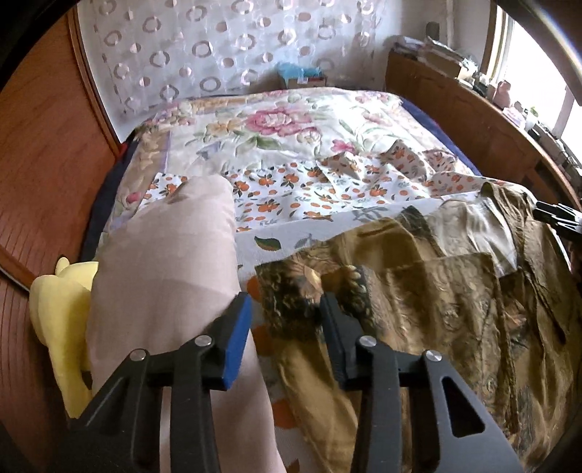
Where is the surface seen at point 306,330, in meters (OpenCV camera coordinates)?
(0.012, 0.047, 0.117)

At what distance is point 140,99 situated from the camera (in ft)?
3.77

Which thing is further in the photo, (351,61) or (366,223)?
(351,61)

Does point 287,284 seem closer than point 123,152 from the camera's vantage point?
Yes

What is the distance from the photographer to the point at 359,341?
0.07 m

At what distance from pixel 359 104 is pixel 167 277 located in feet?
3.61

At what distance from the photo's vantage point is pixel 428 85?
1080 mm

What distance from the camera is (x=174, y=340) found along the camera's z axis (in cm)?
8.7

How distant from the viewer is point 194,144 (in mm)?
666

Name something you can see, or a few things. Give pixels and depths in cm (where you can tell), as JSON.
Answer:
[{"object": "soft yellow plush toy", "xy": [62, 320]}, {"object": "long pale pink bolster pillow", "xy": [164, 277], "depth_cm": 10.3}, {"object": "olive-gold embroidered tunic", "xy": [437, 306], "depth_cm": 12.6}]

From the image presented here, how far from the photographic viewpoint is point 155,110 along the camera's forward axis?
1272 mm

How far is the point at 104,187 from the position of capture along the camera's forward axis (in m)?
0.56

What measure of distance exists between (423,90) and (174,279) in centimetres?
191.9

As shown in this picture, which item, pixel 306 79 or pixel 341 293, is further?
pixel 306 79

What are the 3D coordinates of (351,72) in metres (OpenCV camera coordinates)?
(0.539, -1.414, 1.385)

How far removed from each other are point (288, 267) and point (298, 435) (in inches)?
4.07

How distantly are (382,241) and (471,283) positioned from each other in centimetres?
8.7

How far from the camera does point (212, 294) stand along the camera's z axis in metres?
0.10
